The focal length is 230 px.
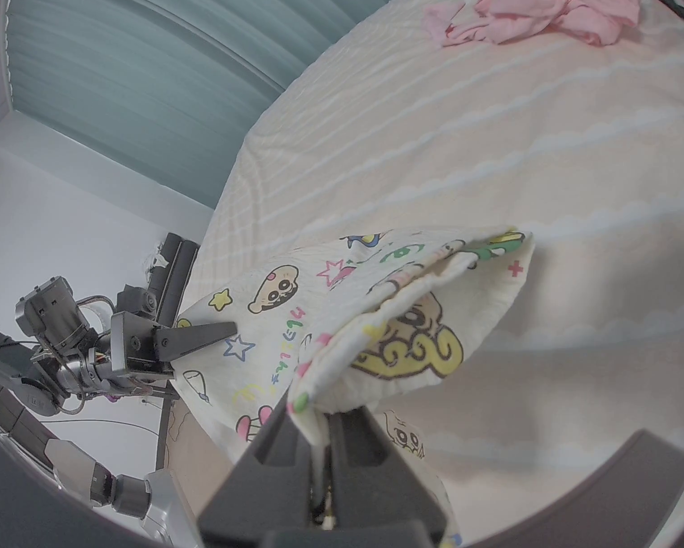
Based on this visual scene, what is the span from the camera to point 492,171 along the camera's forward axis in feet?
0.61

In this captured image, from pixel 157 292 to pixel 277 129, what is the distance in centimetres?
198.4

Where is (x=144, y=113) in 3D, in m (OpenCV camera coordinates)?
(-1.470, -1.211, 1.129)

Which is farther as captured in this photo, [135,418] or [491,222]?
[135,418]

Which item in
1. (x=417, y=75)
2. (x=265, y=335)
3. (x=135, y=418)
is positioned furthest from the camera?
(x=135, y=418)

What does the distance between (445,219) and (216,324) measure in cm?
22.7

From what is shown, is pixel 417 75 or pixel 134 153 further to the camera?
pixel 134 153

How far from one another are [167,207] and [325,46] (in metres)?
2.08

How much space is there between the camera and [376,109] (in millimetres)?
348

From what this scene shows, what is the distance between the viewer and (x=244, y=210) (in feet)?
2.15

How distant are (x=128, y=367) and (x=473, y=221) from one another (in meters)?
0.30

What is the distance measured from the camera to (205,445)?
1.26m

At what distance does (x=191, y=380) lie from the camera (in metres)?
0.17

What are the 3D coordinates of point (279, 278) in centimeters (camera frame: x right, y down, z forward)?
(-5.3, 0.4, 19.3)

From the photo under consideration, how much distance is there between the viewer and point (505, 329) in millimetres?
150

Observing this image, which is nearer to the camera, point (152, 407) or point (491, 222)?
point (491, 222)

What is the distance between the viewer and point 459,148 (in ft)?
0.71

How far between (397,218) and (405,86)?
0.26m

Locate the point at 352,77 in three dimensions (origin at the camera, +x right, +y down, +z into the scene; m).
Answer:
(0.040, -0.493, 0.476)

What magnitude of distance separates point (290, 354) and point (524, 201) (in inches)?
8.57

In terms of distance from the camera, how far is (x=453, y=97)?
0.784 ft

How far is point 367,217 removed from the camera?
281mm

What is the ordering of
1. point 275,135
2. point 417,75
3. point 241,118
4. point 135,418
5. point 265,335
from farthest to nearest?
point 135,418
point 241,118
point 275,135
point 417,75
point 265,335
